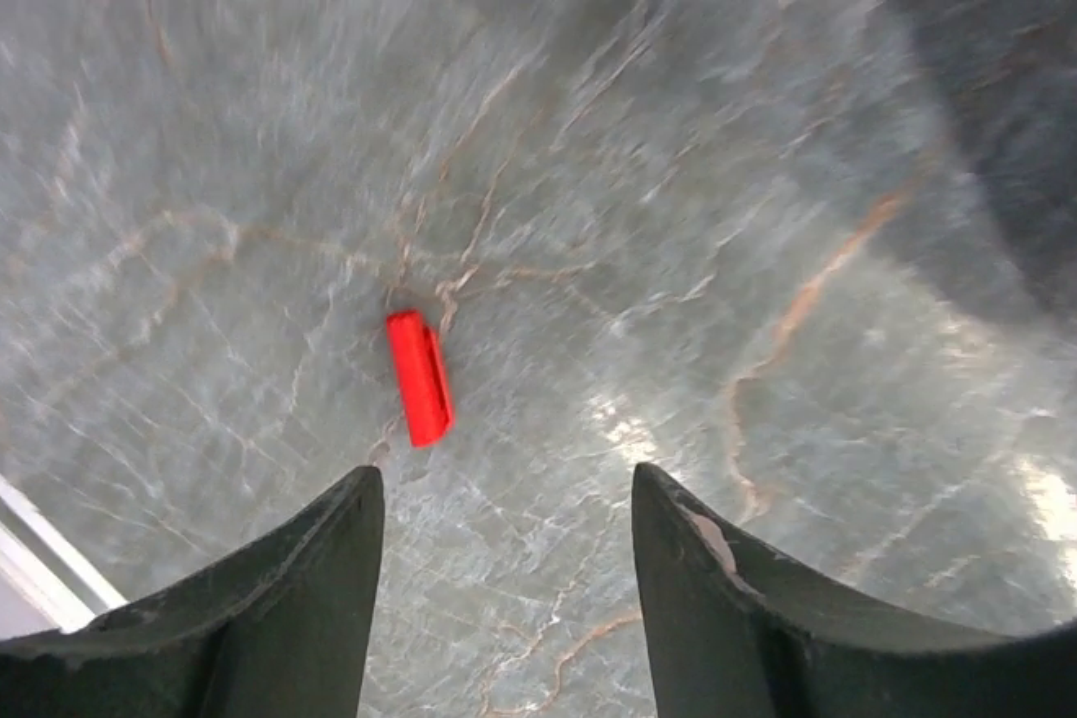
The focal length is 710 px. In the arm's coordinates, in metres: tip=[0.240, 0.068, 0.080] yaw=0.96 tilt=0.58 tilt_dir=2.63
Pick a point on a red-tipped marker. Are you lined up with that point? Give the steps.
Red-tipped marker: pixel (415, 346)
Spot straight below the gripper: (524, 379)
Offset right in the picture ≈ -0.033 m
Offset up in the picture ≈ 0.012 m
Picture right, in the arm's axes = (cos(yaw), sin(yaw)) = (cos(0.96), sin(0.96)) = (0.574, 0.819)
Picture up, in the arm's axes = (-sin(yaw), cos(yaw)) = (-0.819, 0.574)
Move = offset right × picture right + offset up × picture up = -0.033 × (0.574, 0.819) + 0.012 × (-0.819, 0.574) = (-0.029, -0.020) m
Goal = tip + move = (0.240, 0.068) + (-0.029, -0.020) = (0.211, 0.048) m
Length of the move = √((-0.029)² + (-0.020)²) = 0.035 m
Lined up (within 0.02 m)? 0.035 ≥ 0.02, so no
